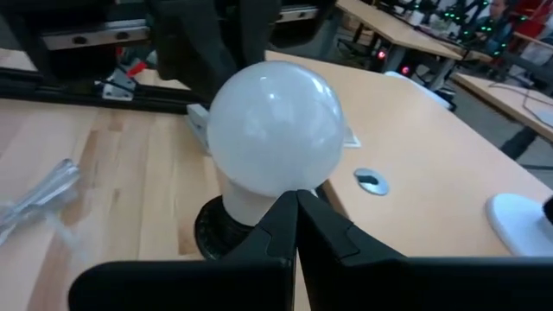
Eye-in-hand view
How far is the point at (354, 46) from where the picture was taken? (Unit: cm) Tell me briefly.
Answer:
Looking through the camera, the point at (354, 46) is about 351 centimetres away.
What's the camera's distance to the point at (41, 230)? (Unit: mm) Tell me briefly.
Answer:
Relative to the camera, the point at (41, 230) sits at a depth of 319 millimetres.
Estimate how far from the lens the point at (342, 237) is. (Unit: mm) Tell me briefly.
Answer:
Measured from the camera, the point at (342, 237) is 69 millimetres away.
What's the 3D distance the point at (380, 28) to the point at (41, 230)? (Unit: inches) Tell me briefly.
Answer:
As the crow flies, the point at (380, 28) to the point at (41, 230) is 99 inches.
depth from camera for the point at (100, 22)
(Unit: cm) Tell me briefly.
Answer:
Measured from the camera, the point at (100, 22) is 14 centimetres away.
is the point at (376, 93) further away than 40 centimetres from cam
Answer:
Yes.
